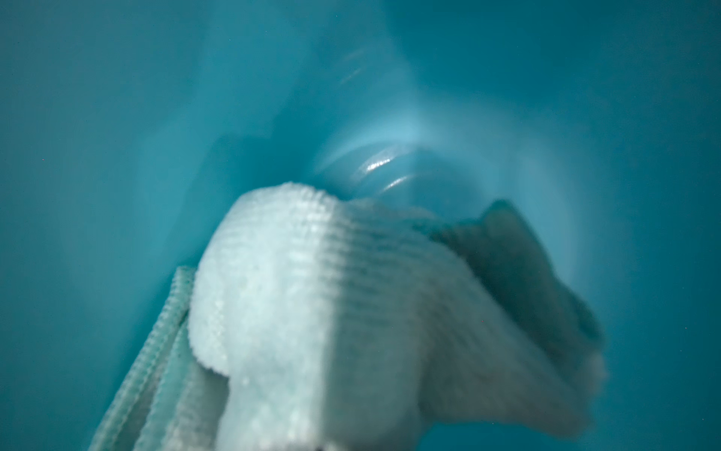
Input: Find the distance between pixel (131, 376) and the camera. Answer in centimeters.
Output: I'd say 7.8 centimeters.
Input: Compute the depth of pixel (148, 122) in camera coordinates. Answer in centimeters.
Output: Depth: 7.0 centimeters.
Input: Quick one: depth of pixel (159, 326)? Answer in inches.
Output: It's roughly 3.1 inches from the lens.
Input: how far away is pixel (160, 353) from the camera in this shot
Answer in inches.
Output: 3.1 inches or so.
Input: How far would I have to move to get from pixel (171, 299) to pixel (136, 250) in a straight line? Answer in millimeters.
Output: The distance is about 17 millimeters.
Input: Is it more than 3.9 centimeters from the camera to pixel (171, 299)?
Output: yes
